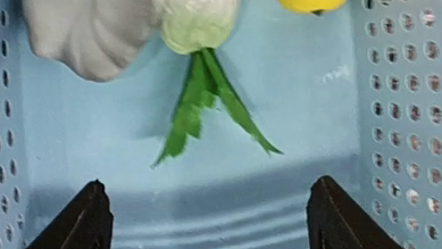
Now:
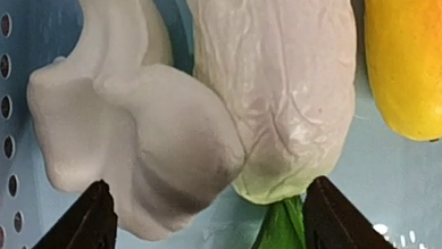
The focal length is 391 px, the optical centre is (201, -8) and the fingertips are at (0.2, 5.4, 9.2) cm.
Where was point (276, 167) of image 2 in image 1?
[188, 7]
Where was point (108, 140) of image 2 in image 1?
[75, 5]
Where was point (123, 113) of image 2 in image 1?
out of view
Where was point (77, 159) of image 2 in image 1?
[53, 24]
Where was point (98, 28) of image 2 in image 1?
out of view
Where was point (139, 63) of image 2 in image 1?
out of view
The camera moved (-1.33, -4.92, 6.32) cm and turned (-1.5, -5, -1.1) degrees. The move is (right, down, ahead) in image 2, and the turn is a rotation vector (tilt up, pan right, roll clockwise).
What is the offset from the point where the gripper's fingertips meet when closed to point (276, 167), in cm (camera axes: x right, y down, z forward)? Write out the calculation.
Same point in image 1: (188, 7)
Lens distortion: too large to triangulate
Estimated depth ≈ 10.6 cm
Right of the camera ≈ 2.2 cm
Down from the camera ≈ 5.2 cm
Offset = (right, down, depth) - fingertips = (2.2, 5.2, 10.6) - (0.2, 5.4, 9.2) = (2.0, -0.2, 1.4) cm
Would closing now pinch that exact spot? maybe
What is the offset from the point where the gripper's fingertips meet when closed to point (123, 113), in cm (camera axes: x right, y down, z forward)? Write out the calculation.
Same point in image 1: out of view, so can't triangulate
Estimated depth ≈ 11.0 cm
Right of the camera ≈ -2.3 cm
Down from the camera ≈ 3.6 cm
Offset = (right, down, depth) - fingertips = (-2.3, 3.6, 11.0) - (0.2, 5.4, 9.2) = (-2.5, -1.8, 1.8) cm
Would closing now pinch that exact spot? no
